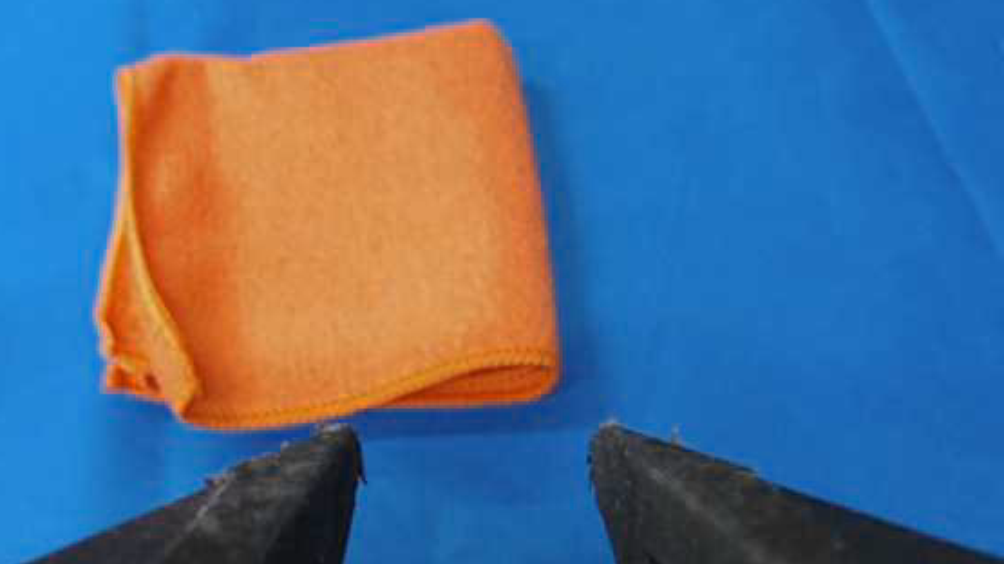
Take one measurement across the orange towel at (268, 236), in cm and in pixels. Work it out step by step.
True size ≈ 14.4 cm
Opposite edges: (107, 254), (542, 206)
Size in pixels = √((542 − 107)² + (254 − 206)²) = 438 px
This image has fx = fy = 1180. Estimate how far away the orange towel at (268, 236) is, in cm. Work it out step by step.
Distance from the camera = focal length × true size / size in pixels = 1180 × 14.4 / 438 = 38.8 cm
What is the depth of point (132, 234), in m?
0.381
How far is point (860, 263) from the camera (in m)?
0.382
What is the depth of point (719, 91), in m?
0.434
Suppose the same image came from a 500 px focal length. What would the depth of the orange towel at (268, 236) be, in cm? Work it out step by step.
Distance from the camera = focal length × true size / size in pixels = 500 × 14.4 / 438 = 16.4 cm
